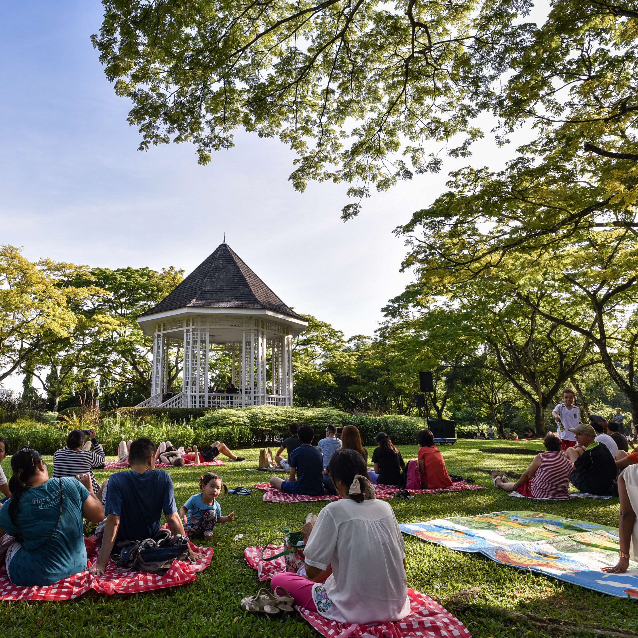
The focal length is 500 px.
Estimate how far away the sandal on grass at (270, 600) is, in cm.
301.8
